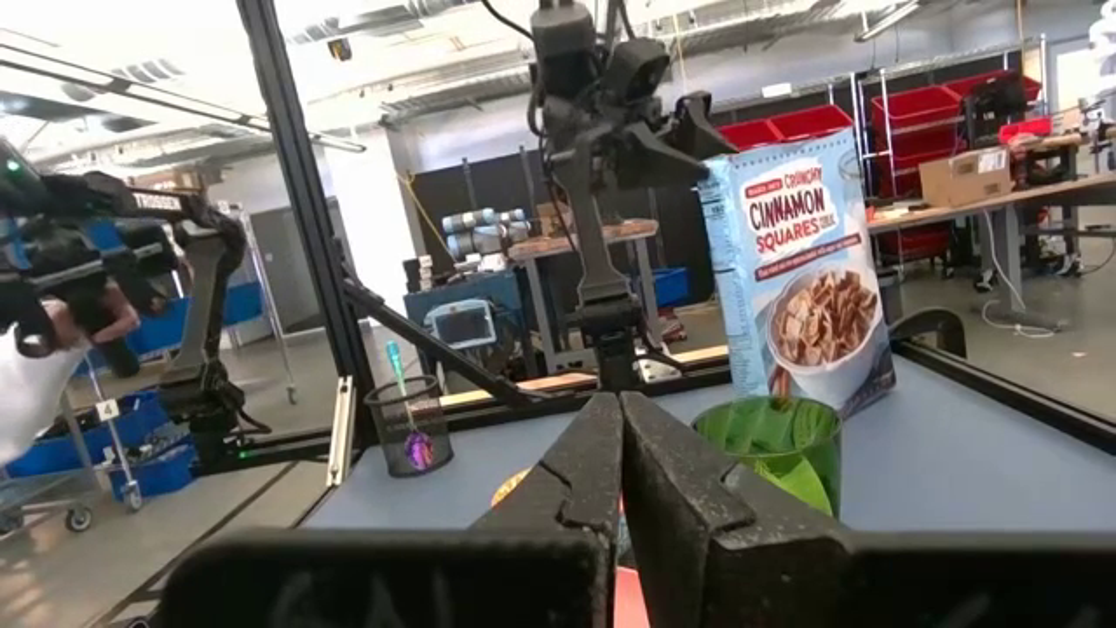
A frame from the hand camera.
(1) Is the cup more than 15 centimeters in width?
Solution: no
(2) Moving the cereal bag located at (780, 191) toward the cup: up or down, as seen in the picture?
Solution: down
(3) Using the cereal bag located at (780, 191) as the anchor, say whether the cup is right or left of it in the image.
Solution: left
